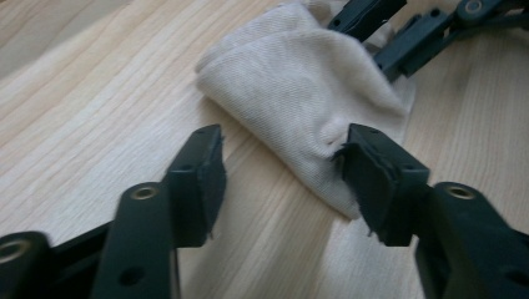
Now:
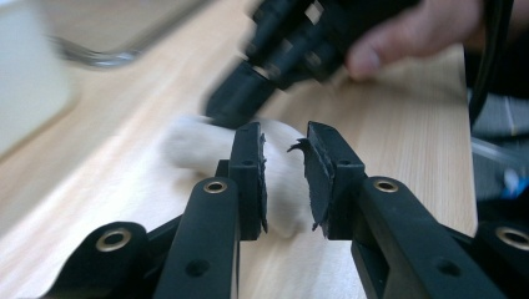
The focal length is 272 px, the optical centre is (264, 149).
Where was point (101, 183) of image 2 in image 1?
[111, 52]
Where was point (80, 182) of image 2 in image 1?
[85, 47]
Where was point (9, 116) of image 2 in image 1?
out of view
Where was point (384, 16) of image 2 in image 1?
moved
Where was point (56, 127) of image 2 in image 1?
out of view
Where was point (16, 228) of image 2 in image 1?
[6, 83]
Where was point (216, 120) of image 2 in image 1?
moved
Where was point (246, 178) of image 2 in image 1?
on the gripper
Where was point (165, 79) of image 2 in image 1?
out of view
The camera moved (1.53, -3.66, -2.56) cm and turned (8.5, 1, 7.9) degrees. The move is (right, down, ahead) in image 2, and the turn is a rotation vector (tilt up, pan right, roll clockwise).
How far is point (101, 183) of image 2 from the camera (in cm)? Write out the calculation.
Same point in image 1: (111, 52)
Lens distortion: small
Without the rotation = (111, 52) rotated by (-8.5, -1, -7.9) degrees = (101, 116)
Parallax in y = 116 - 183 = -67 px
Pixels from centre = 116 - 149 = -33 px
Depth = (focal length * move down - pixels from centre * move ahead) / parallax = (272 * (-3.66) - (-33) * (-2.56)) / (-67) = (-995.52 - 84.48) / (-67) = -1080 / (-67) = 16.1 cm
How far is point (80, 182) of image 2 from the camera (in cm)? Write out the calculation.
Same point in image 1: (85, 47)
Lens distortion: small
Without the rotation = (85, 47) rotated by (-8.5, -1, -7.9) degrees = (76, 115)
Parallax in y = 115 - 182 = -67 px
Pixels from centre = 115 - 149 = -34 px
Depth = (focal length * move down - pixels from centre * move ahead) / parallax = (272 * (-3.66) - (-34) * (-2.56)) / (-67) = (-995.52 - 87.04) / (-67) = -1082.56 / (-67) = 16.2 cm
